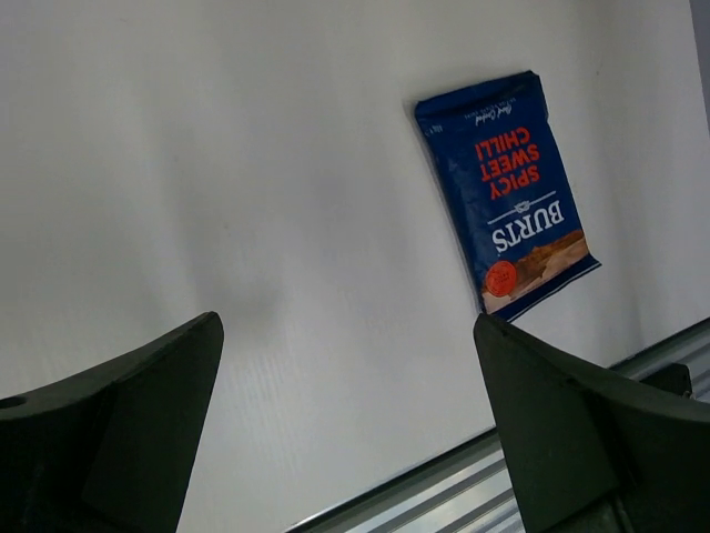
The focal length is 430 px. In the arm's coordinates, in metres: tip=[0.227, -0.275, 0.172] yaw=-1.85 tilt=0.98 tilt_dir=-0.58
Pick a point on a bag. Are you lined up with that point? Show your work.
Bag: at (486, 132)
Where the gripper would land, going straight down: (257, 308)
Gap right in the picture ≈ 0.174 m
Gap up in the picture ≈ 0.141 m
Picture right, in the arm's axes = (cos(yaw), sin(yaw)) = (cos(-1.85), sin(-1.85)) = (-0.276, -0.961)
Picture up, in the arm's axes = (-sin(yaw), cos(yaw)) = (0.961, -0.276)
Move = gap right × picture right + gap up × picture up = 0.174 × (-0.276, -0.961) + 0.141 × (0.961, -0.276) = (0.087, -0.206) m
New position = tip + move = (0.227, -0.275) + (0.087, -0.206) = (0.314, -0.481) m
Length of the move = √(0.087² + (-0.206)²) = 0.224 m
Lined up (within 0.02 m)? 0.224 ≥ 0.02, so no
